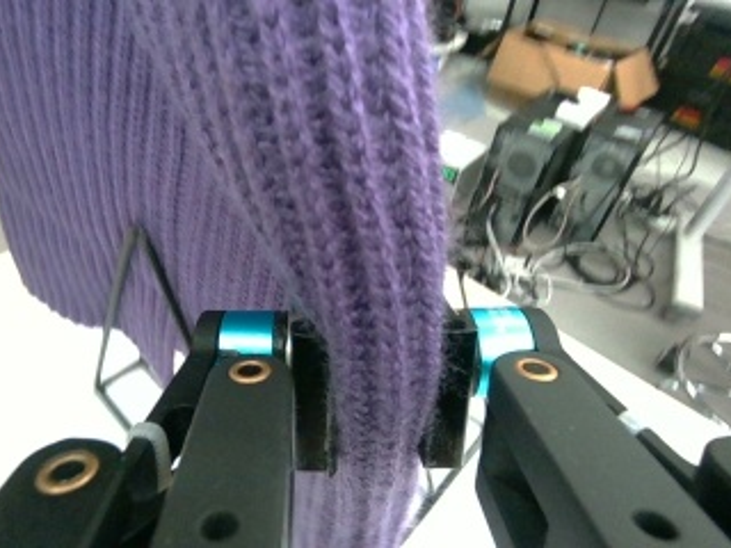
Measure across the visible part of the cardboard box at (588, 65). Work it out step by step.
Actual size ≈ 66.9 cm
Edge pixels: (497, 54), (654, 73)
Apparent size = √((654 - 497)² + (73 - 54)²) = 158 px
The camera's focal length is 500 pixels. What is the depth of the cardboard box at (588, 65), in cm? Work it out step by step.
Distance from the camera = focal length × actual size / apparent size = 500 × 66.9 / 158 = 211.7 cm
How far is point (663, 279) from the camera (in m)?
1.458
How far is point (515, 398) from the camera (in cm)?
6.7
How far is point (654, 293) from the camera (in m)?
1.408
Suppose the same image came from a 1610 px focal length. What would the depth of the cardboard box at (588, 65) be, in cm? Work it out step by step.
Distance from the camera = focal length × actual size / apparent size = 1610 × 66.9 / 158 = 681.7 cm
